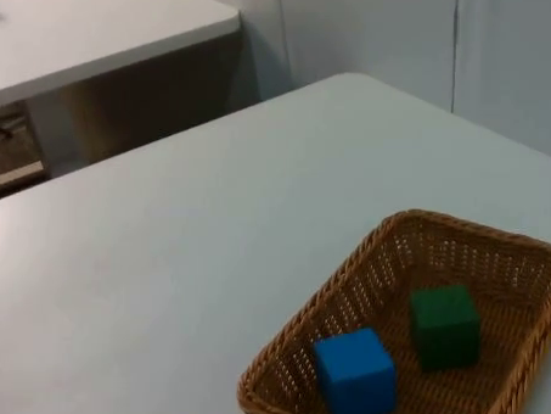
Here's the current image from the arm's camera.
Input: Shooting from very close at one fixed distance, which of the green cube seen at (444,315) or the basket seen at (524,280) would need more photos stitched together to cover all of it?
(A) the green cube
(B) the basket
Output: B
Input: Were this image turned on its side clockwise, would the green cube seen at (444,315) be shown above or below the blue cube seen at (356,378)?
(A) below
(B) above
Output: A
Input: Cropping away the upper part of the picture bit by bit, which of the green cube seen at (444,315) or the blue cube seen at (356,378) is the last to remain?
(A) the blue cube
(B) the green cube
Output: A
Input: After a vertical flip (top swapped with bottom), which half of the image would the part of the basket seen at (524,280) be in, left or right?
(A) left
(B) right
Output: B
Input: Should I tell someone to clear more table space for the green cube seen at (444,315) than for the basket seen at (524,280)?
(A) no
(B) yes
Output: A
